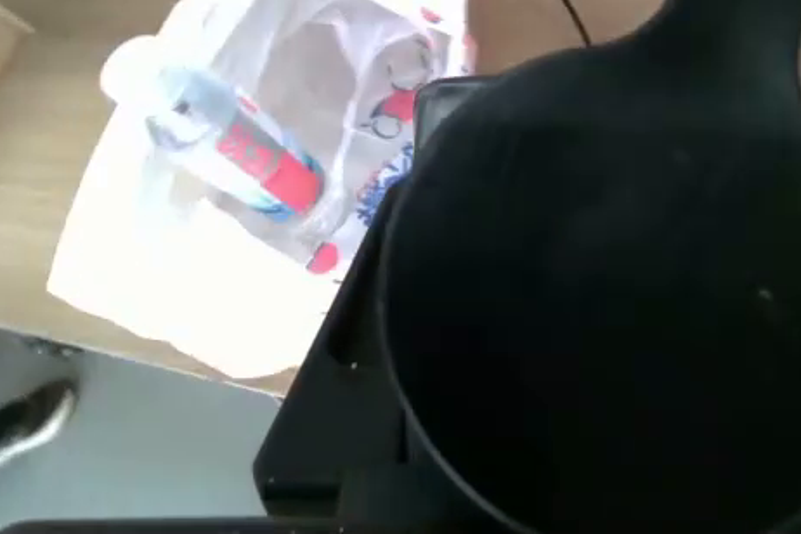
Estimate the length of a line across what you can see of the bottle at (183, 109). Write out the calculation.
Real size ≈ 15.4 cm
Endpoints: (111, 55), (312, 205)
Apparent size = √((312 − 111)² + (205 − 55)²) = 251 px
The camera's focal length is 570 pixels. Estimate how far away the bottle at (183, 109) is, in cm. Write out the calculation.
Distance from the camera = focal length × real size / apparent size = 570 × 15.4 / 251 = 35.0 cm
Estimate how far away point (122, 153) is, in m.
0.396
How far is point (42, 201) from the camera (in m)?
0.566
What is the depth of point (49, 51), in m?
0.661
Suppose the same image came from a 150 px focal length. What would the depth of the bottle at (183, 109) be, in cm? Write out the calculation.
Distance from the camera = focal length × real size / apparent size = 150 × 15.4 / 251 = 9.2 cm
